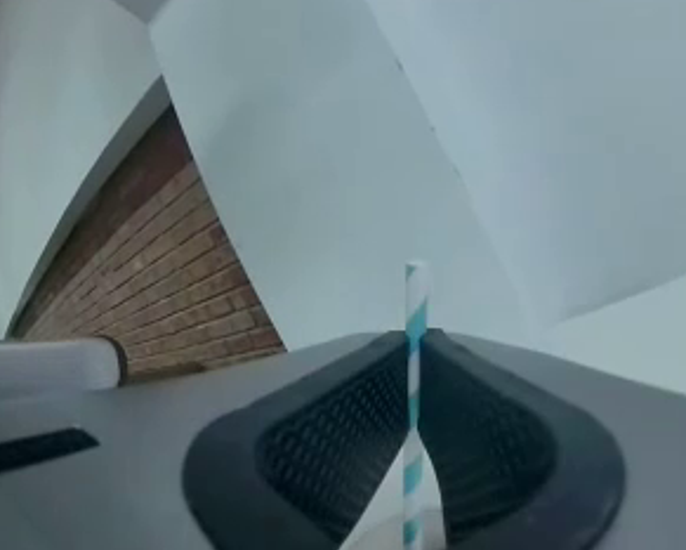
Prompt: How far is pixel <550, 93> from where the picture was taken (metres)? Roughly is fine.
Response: 0.40 m

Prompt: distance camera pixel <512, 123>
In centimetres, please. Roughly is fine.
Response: 45 cm

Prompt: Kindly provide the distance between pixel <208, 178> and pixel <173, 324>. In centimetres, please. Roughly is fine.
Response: 78 cm

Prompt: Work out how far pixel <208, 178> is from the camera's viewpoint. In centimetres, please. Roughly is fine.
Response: 57 cm

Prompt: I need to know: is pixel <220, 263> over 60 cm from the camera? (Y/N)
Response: Y

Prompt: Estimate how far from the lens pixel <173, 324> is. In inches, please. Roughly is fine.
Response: 47 in

